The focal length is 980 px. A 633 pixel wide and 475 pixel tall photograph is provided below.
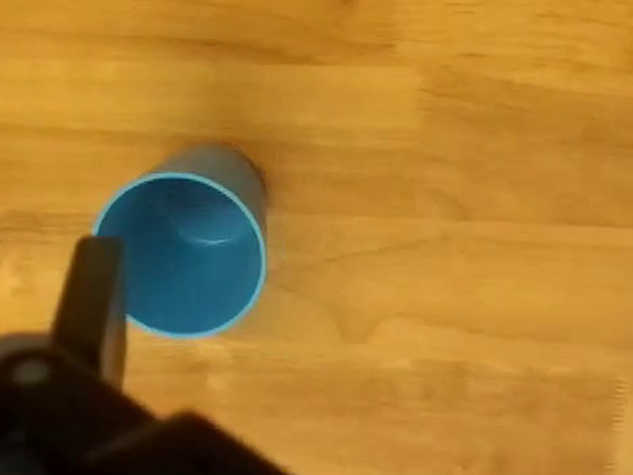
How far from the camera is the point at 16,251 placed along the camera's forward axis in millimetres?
522

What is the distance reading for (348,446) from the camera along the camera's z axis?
545 mm

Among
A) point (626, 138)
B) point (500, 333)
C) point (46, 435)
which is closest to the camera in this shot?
point (46, 435)

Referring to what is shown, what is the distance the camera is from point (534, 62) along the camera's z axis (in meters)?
0.463

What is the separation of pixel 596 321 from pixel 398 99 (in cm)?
14.8

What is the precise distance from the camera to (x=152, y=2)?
46.6 centimetres

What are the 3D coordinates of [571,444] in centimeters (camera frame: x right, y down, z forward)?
(13.0, 10.6, 53.1)

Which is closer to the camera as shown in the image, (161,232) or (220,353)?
(161,232)

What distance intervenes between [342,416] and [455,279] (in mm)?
99

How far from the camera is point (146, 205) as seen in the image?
1.584ft

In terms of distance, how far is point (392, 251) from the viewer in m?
0.502

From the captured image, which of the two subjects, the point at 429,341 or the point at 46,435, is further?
the point at 429,341

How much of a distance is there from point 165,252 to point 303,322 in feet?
0.278

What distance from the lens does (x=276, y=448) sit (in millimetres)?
550

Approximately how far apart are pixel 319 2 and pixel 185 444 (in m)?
0.389

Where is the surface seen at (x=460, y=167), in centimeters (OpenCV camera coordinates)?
(6.9, -3.5, 48.4)

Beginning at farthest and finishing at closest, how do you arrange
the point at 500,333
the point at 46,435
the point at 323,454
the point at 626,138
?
1. the point at 323,454
2. the point at 500,333
3. the point at 626,138
4. the point at 46,435

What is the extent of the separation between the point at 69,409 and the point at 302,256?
402 millimetres

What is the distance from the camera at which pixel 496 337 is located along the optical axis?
0.514 m

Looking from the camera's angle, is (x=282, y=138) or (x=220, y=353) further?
(x=220, y=353)

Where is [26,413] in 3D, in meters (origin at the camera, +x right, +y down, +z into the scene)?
(-0.031, 0.019, 0.105)

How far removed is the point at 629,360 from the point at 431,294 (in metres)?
0.102

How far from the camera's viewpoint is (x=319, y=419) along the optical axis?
540 millimetres
